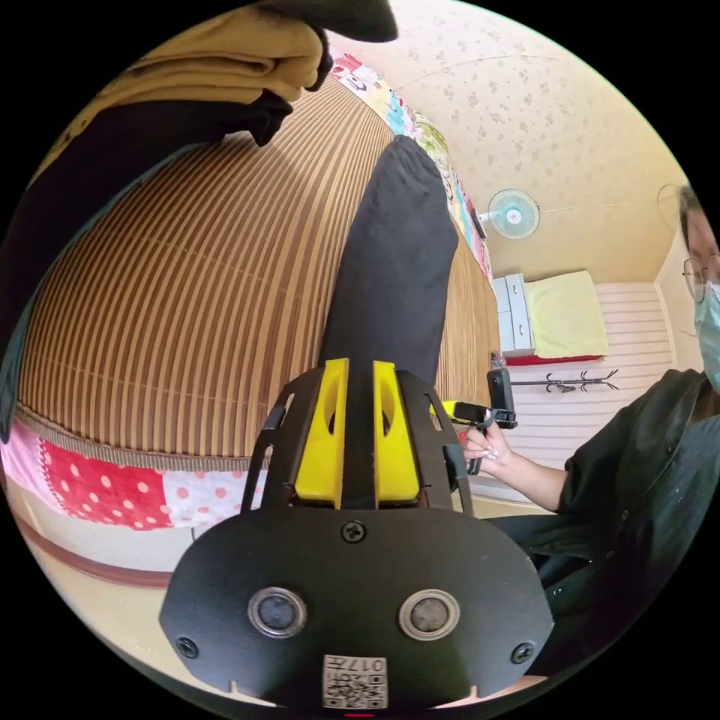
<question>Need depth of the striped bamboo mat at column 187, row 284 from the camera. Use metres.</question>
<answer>Approximately 0.15 metres.</answer>
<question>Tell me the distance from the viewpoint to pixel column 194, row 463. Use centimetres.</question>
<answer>14 centimetres from the camera.</answer>
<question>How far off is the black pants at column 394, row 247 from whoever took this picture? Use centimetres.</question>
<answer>About 40 centimetres.</answer>
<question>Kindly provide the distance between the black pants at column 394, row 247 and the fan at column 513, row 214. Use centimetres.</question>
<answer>Close to 156 centimetres.</answer>
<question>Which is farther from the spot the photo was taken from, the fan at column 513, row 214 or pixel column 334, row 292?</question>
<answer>The fan at column 513, row 214, by depth.</answer>
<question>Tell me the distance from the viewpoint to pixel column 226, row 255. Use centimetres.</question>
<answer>Maybe 18 centimetres.</answer>
